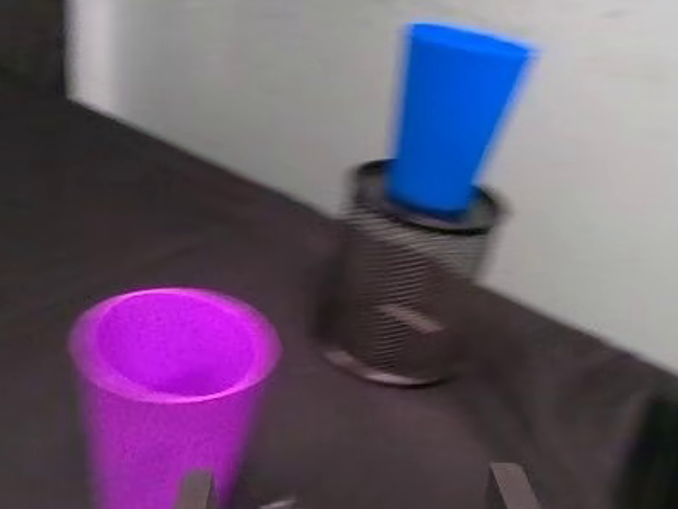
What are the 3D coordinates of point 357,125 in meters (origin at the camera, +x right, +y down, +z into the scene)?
(0.022, -0.162, 0.856)

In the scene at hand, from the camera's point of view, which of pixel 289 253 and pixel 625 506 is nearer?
pixel 625 506

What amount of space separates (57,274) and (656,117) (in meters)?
0.578

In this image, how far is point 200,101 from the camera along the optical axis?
3.215 feet

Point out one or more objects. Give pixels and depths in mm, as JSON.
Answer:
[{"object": "purple plastic tumbler", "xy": [169, 412], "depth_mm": 203}]

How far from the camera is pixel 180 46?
970mm

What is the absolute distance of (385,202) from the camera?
34.0 cm

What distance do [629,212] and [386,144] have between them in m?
0.288

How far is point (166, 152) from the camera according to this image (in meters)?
0.601

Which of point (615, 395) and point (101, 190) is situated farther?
point (101, 190)

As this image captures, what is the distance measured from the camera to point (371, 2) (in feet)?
2.615

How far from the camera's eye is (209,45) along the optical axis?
0.940 m

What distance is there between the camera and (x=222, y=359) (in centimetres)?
26.0

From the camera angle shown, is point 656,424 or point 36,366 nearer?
point 36,366

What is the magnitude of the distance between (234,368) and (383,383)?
5.05 inches

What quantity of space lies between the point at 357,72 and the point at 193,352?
0.632m

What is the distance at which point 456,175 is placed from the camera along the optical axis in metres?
0.335

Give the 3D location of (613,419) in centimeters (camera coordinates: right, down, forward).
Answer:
(15.1, 9.1, 37.7)
